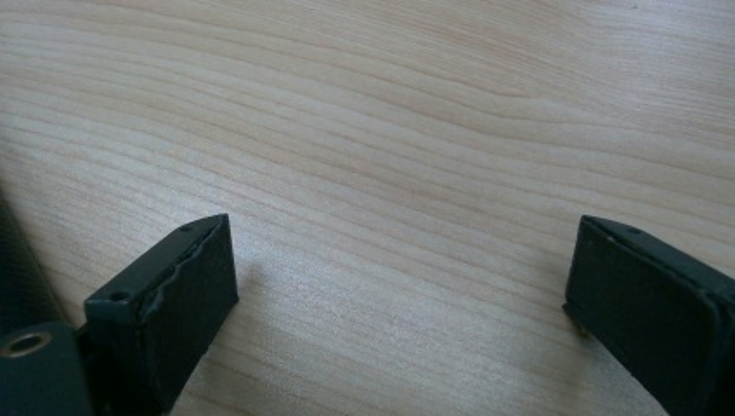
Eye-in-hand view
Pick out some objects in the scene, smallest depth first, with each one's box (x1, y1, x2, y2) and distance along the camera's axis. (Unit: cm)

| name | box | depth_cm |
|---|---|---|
| black textured object | [85, 215, 237, 414] | 6.7 |
| black textured object | [563, 217, 735, 416] | 7.0 |

